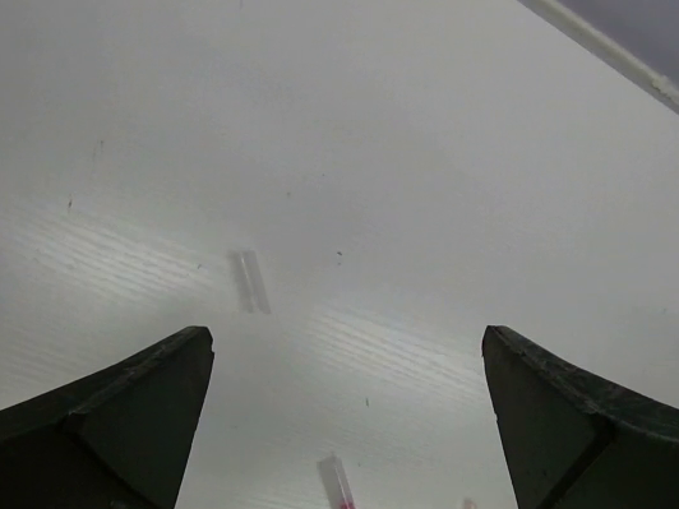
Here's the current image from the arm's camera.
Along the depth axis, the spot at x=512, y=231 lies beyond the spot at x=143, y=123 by 78 mm.
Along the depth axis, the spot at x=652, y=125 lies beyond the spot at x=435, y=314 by 93 mm.
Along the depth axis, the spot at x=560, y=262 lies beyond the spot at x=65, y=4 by 97 mm.
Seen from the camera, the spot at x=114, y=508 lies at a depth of 92 mm.
